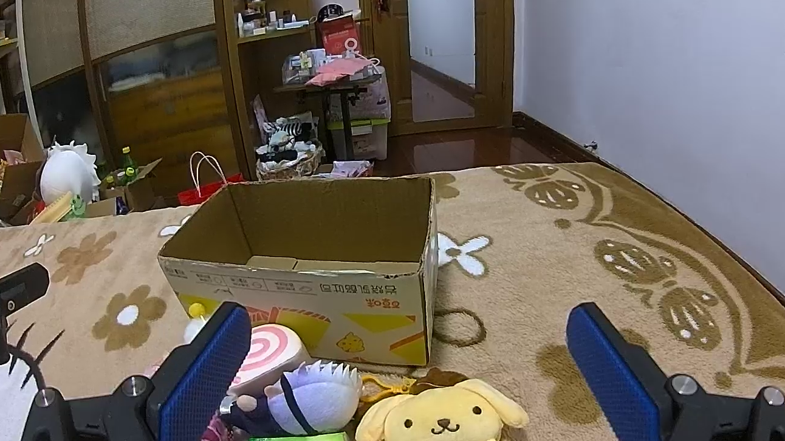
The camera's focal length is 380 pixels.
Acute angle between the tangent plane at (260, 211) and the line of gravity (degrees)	1
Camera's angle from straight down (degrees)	56
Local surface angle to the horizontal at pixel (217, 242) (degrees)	89
